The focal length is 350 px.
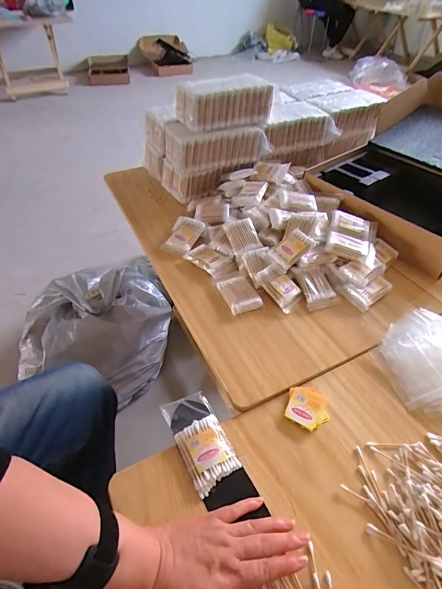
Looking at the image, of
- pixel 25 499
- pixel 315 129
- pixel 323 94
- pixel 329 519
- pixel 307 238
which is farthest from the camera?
pixel 323 94

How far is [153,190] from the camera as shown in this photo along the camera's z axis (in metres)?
0.91

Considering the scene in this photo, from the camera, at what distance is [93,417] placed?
1.781 ft

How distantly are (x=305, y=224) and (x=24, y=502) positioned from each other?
0.60 metres

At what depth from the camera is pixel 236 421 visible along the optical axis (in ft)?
1.56

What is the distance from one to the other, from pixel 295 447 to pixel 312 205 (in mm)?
495

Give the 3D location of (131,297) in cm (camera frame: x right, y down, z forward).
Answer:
(-29.5, 1.1, 115.6)

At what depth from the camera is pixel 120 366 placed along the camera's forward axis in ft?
3.35

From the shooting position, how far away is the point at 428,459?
43.5 centimetres

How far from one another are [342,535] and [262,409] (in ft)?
0.54

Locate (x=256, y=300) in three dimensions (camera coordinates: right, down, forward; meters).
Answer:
(0.061, 0.010, 0.608)

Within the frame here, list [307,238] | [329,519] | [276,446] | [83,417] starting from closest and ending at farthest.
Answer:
1. [329,519]
2. [276,446]
3. [83,417]
4. [307,238]

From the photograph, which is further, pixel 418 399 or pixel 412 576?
pixel 418 399

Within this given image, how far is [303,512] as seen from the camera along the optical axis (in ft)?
1.32

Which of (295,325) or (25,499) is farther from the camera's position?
(295,325)

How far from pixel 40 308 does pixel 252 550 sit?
97.2 centimetres

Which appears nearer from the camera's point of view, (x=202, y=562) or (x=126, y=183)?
(x=202, y=562)

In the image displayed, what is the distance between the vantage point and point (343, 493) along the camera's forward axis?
414mm

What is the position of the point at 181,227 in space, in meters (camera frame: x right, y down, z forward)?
(-0.085, -0.143, 0.753)

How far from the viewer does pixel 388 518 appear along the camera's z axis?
0.39m

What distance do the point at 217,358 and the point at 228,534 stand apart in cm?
24.0

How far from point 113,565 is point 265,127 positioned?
34.32 inches

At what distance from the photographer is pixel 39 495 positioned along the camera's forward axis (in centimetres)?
26.4
